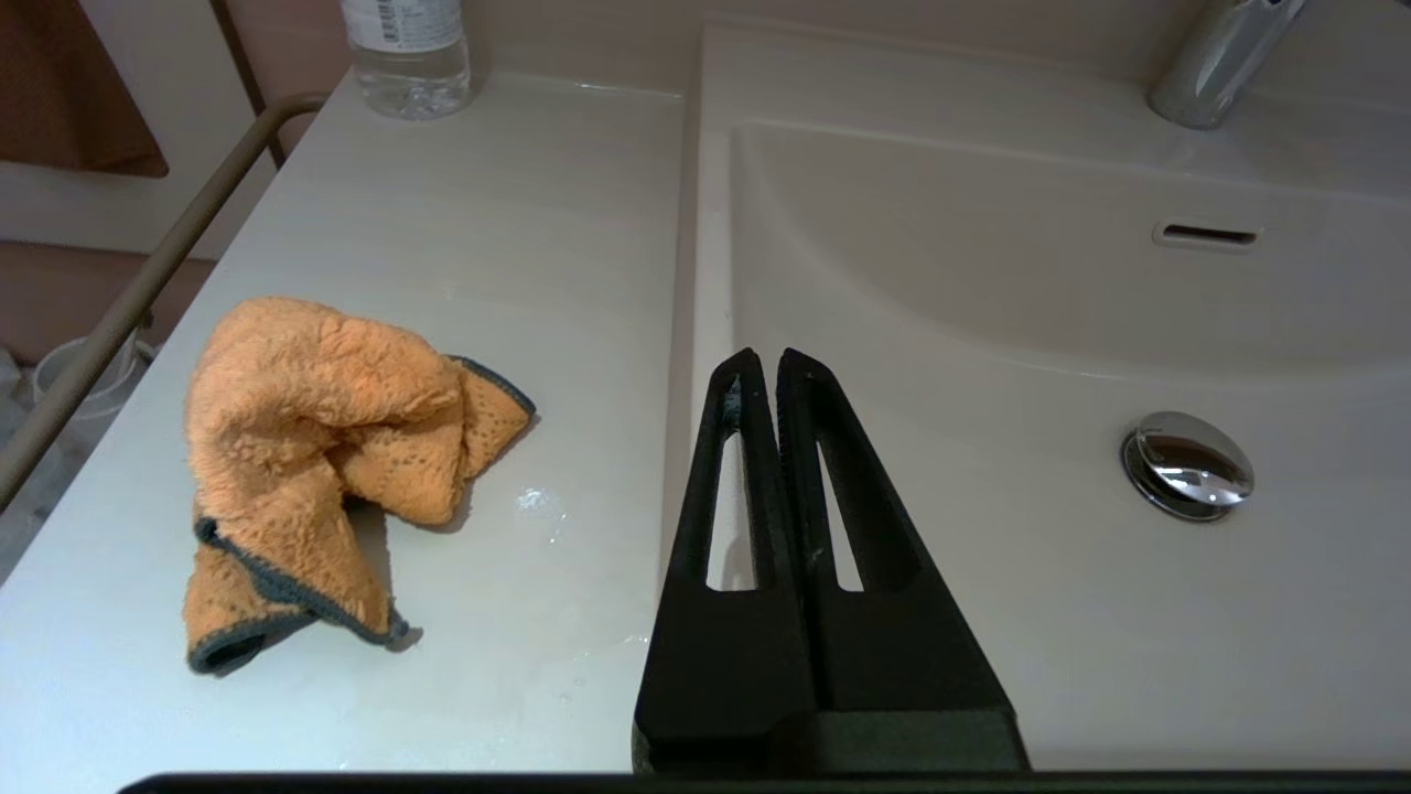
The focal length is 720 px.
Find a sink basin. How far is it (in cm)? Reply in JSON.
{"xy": [991, 309], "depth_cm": 43.8}
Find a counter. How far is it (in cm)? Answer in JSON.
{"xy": [497, 222], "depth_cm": 39.3}
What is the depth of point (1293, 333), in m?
0.442
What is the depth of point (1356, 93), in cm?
47.5
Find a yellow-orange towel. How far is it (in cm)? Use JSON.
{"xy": [332, 441], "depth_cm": 25.7}
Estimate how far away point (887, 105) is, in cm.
40.7
